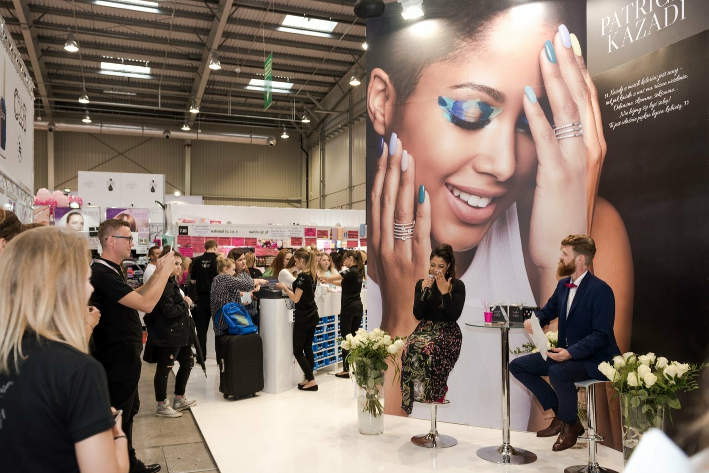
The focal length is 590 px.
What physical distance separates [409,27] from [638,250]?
2682 mm

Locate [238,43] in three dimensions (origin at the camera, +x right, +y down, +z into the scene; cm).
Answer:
(-272, -454, 1378)

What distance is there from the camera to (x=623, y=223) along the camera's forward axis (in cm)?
422

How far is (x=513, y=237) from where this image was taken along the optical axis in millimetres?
4810

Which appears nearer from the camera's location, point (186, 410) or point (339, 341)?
point (186, 410)

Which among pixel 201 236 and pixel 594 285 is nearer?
pixel 594 285

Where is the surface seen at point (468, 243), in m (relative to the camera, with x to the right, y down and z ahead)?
(0.96, 0.06, 4.99)

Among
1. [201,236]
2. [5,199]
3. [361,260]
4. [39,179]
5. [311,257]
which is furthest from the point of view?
[39,179]

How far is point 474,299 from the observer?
16.2 feet

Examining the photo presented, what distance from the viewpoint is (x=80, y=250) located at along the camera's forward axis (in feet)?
4.77

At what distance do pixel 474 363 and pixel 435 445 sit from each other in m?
0.82

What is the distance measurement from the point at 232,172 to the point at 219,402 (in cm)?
1656

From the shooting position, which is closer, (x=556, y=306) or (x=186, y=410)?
(x=556, y=306)

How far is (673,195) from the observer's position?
12.4 ft

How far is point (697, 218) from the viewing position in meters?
3.58

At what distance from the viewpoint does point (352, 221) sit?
15441 mm

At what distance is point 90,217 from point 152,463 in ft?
29.8

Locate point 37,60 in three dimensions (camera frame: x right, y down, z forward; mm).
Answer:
(-7643, -4254, 14078)

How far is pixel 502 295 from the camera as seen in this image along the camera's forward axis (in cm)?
484

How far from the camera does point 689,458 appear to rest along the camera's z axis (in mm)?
659

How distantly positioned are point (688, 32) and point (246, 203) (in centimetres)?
1923

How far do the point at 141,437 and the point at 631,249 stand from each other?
3869 mm

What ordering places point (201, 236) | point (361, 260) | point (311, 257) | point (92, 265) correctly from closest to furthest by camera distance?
point (92, 265), point (311, 257), point (361, 260), point (201, 236)
